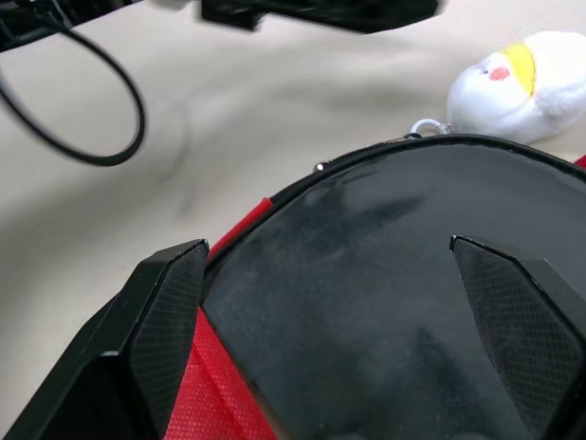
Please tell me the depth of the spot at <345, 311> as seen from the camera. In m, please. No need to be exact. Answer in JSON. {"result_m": 0.14}
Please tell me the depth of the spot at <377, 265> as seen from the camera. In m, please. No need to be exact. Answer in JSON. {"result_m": 0.15}
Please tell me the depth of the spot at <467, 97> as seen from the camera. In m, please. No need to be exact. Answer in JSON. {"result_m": 0.23}
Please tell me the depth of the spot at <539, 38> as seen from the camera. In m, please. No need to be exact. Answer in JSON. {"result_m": 0.22}
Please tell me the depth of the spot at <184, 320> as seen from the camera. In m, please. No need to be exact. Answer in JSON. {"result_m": 0.08}
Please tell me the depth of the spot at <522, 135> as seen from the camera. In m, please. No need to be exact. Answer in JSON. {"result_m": 0.22}
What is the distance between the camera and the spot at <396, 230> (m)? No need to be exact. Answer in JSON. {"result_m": 0.17}
